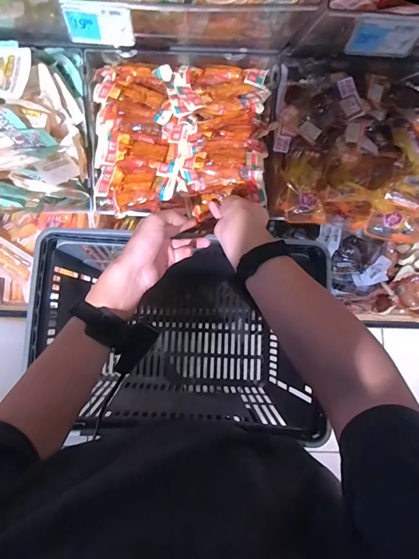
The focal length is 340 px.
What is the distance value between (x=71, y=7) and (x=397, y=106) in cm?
50.5

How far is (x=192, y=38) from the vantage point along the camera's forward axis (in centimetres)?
52.1

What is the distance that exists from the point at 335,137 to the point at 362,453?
48.4 cm

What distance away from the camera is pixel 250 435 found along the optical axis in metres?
0.41

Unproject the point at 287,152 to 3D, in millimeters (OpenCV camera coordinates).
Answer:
(127, -207, 567)

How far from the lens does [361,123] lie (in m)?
0.56

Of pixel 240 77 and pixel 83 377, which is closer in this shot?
pixel 83 377

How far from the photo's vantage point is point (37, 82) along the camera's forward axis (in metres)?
0.51

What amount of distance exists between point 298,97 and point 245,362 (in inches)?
21.30

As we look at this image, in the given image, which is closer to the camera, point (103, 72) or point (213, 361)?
point (103, 72)

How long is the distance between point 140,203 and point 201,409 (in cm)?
38.1

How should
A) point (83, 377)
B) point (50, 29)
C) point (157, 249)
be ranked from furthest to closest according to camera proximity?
point (50, 29), point (157, 249), point (83, 377)

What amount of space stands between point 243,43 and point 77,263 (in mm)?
483

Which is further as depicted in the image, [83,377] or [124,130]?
[124,130]

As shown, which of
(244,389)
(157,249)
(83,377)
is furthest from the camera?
(244,389)

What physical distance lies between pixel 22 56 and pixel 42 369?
0.45 meters

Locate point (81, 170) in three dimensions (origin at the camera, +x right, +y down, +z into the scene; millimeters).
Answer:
(-207, -176, 549)

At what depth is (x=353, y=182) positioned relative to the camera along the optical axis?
566 mm

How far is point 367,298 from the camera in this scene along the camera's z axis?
809 mm

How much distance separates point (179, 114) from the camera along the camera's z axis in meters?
0.52

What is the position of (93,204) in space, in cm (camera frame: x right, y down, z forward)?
(-20.3, -13.1, 59.4)

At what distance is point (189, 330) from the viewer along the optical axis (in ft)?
2.59

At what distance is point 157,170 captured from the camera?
57.1 cm
